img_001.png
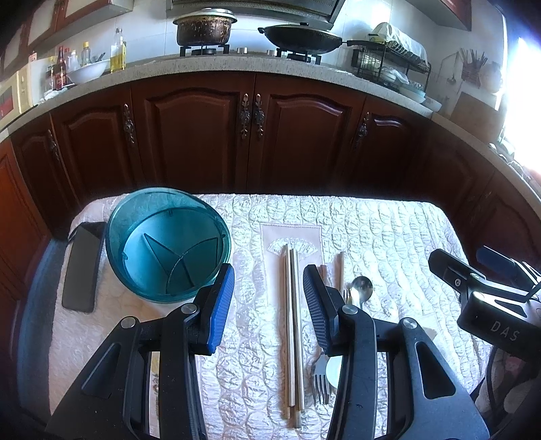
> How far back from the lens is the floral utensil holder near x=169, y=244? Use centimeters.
21.8
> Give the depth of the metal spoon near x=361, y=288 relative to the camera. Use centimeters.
28.1
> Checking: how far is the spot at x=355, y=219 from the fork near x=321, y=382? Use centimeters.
27.9
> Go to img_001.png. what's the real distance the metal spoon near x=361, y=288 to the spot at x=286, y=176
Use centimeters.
58.7
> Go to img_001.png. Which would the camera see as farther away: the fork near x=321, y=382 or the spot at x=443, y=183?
spot at x=443, y=183
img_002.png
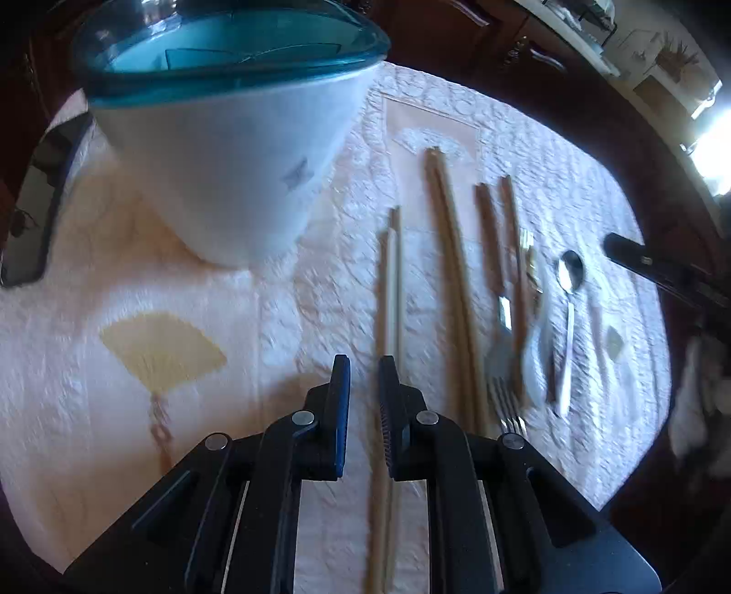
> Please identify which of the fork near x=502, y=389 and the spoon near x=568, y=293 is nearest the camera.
fork
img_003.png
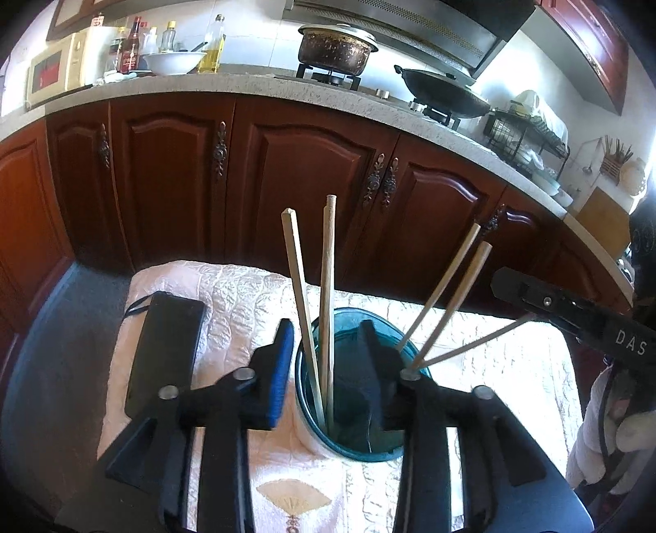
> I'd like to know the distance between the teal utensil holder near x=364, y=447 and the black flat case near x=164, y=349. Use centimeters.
22.9
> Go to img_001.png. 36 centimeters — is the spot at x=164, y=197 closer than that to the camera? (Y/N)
Y
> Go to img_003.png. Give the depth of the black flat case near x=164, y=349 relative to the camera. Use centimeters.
23.2
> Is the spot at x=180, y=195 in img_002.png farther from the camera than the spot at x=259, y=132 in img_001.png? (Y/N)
N
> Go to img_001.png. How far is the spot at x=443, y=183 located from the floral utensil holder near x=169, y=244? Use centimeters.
99.3
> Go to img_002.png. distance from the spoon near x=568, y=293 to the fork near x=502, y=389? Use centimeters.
13.9
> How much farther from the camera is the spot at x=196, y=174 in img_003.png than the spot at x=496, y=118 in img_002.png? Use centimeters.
34.8
